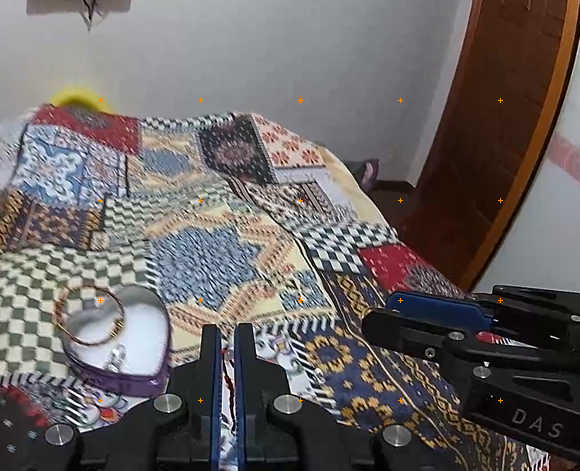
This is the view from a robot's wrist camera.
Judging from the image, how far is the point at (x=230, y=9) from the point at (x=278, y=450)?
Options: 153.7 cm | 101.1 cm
153.7 cm

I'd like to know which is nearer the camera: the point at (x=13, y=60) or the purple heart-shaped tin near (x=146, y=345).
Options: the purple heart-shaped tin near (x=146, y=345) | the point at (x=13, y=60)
the purple heart-shaped tin near (x=146, y=345)

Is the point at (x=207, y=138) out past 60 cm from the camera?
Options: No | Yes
Yes

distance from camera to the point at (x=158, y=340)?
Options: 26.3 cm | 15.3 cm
26.3 cm

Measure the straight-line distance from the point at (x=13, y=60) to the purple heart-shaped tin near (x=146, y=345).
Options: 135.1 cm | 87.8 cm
135.1 cm

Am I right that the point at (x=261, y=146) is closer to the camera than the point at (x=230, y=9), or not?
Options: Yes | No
Yes

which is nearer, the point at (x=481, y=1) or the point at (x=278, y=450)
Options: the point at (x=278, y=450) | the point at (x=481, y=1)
the point at (x=278, y=450)

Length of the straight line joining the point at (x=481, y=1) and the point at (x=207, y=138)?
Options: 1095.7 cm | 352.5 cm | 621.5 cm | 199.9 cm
199.9 cm

